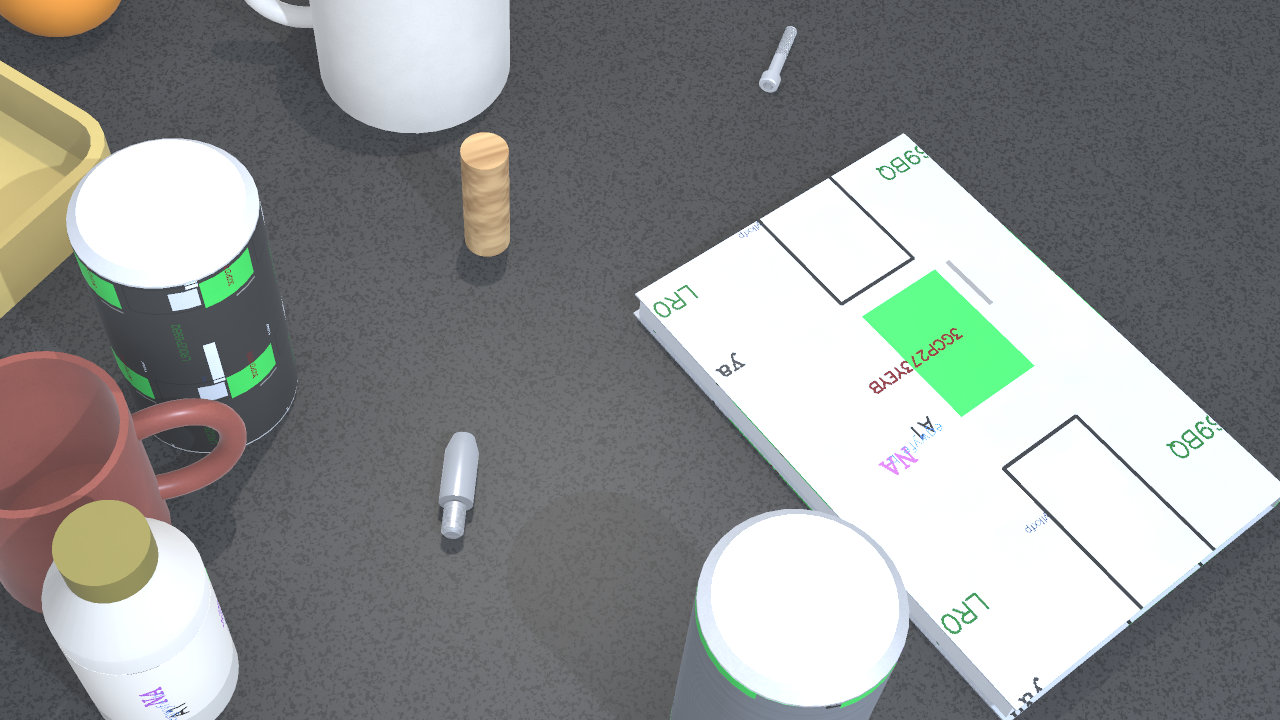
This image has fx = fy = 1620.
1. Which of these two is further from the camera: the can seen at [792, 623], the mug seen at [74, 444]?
the mug
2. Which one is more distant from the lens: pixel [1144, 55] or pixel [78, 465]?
pixel [1144, 55]
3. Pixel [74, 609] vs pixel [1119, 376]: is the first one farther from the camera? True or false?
false
